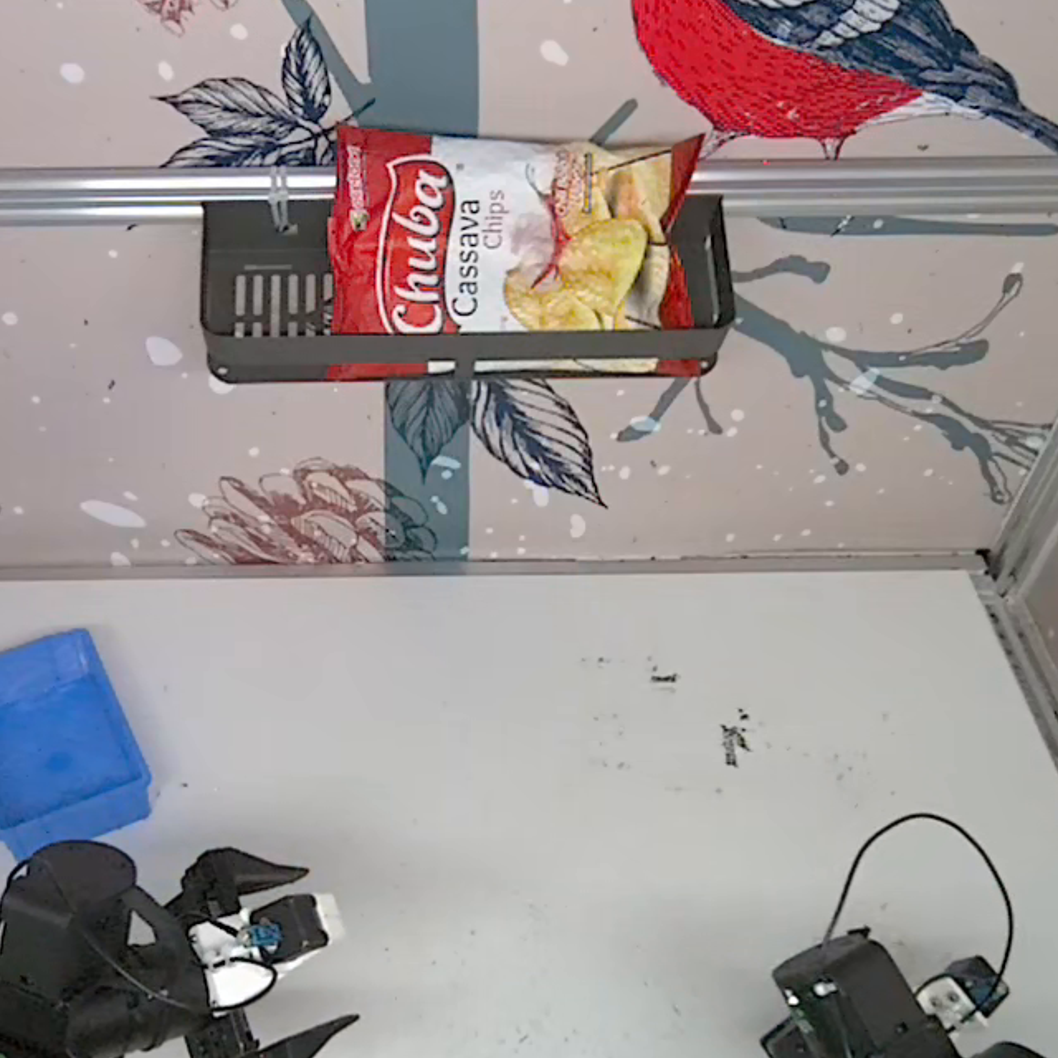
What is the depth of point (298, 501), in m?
1.217
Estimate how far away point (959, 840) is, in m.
0.717
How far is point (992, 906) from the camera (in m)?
0.728
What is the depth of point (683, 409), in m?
1.148
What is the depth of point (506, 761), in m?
1.073
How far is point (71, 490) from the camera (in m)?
1.216
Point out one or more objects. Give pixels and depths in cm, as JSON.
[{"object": "red cassava chips bag", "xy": [428, 232], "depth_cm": 88.9}]
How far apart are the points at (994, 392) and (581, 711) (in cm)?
48.4
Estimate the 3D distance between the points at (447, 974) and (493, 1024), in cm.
5.5
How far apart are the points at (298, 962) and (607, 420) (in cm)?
69.1
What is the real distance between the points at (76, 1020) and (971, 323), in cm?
95.9
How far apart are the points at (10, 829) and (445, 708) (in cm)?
39.8
